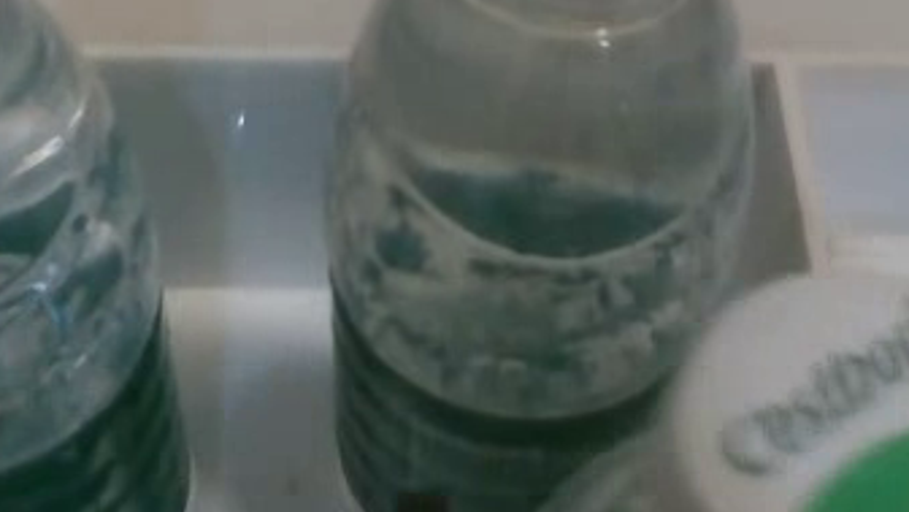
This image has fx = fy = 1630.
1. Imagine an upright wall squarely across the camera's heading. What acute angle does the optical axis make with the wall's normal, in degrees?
56
